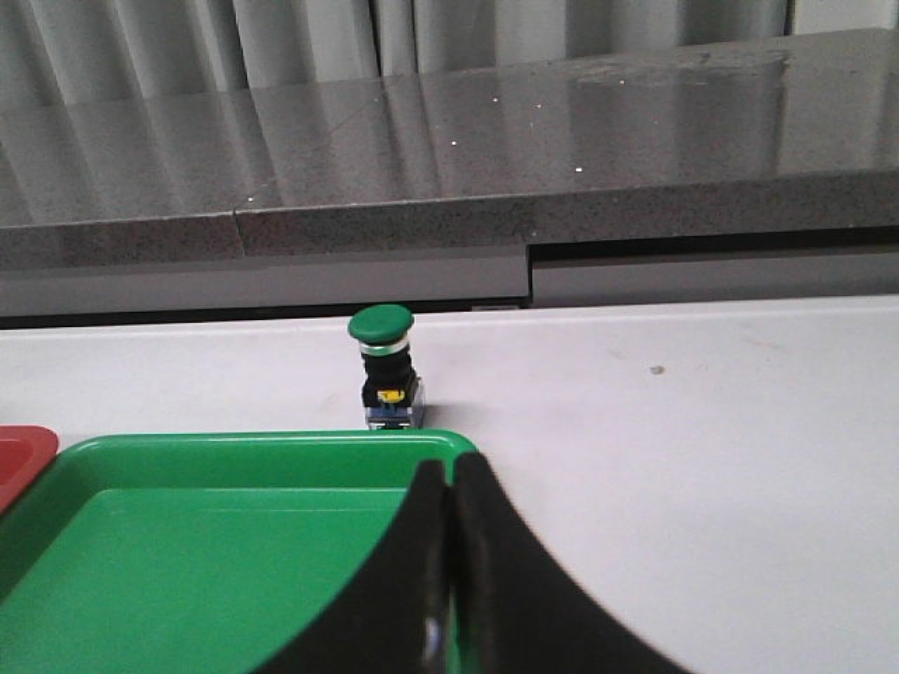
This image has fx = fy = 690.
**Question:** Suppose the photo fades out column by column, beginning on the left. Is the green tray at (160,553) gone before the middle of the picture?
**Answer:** Yes.

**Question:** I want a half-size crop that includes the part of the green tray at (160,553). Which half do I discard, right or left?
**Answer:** Right.

